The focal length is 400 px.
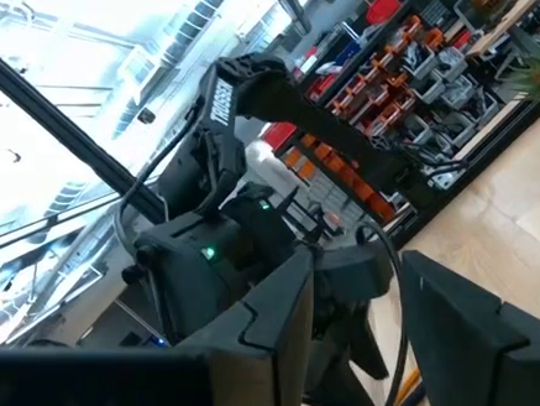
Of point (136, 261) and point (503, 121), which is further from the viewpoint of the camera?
point (503, 121)

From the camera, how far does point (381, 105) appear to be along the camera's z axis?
7.142 ft

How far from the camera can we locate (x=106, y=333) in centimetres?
450.8

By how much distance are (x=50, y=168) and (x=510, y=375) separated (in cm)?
468.9

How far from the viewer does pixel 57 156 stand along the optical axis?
4.16 meters

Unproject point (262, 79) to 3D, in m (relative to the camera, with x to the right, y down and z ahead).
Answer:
(-0.008, -0.163, 0.532)

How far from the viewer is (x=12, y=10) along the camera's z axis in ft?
9.46

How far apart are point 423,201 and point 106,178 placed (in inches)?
22.92

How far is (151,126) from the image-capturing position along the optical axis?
464.6 cm

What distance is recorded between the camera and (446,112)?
2.13 metres

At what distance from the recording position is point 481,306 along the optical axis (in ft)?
0.22

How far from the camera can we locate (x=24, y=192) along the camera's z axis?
4097mm

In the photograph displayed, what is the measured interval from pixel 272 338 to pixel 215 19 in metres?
4.72

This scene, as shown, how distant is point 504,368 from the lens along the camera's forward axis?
2.03 inches

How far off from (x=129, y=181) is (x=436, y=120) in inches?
73.62

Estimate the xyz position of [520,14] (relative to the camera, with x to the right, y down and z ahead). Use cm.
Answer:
(127.3, -95.9, 187.1)

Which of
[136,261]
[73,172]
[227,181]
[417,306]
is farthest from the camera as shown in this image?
[73,172]

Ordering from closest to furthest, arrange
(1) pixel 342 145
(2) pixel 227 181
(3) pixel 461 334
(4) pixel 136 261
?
(3) pixel 461 334 → (4) pixel 136 261 → (2) pixel 227 181 → (1) pixel 342 145

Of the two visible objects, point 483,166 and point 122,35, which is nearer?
point 483,166

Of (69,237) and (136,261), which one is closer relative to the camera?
(136,261)

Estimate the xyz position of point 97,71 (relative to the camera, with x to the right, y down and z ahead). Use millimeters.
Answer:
(-1620, -1249, 3950)

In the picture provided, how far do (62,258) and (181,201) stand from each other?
4.84 m

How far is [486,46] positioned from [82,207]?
4.09 m
